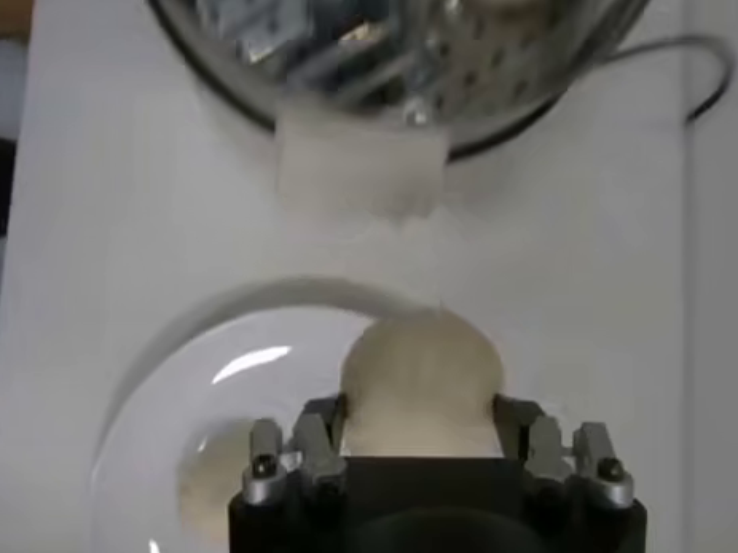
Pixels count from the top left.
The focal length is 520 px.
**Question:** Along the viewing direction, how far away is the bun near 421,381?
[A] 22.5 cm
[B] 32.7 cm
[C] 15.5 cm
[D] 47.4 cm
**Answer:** A

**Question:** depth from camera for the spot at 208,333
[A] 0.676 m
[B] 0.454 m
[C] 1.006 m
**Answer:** B

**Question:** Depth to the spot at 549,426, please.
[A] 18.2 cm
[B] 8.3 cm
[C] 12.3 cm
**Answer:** A

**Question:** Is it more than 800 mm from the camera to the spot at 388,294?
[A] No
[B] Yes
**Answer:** A

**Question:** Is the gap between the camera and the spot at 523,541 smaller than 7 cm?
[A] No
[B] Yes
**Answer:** A

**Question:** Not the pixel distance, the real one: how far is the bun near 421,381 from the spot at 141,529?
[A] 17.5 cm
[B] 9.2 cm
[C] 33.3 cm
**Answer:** C

